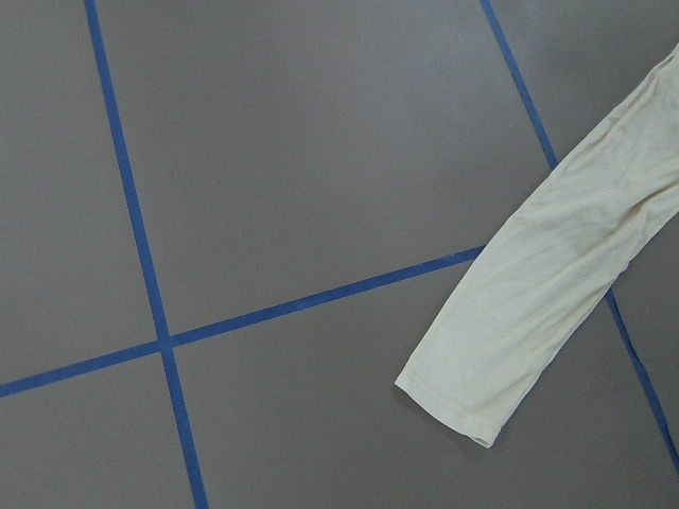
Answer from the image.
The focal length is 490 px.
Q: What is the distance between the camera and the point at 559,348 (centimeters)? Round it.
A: About 45 cm
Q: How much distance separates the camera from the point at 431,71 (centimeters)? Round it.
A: About 51 cm
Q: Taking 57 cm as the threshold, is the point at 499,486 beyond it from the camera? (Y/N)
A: N
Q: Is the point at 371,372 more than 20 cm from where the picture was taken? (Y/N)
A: Y
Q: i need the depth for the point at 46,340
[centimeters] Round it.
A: About 42 cm
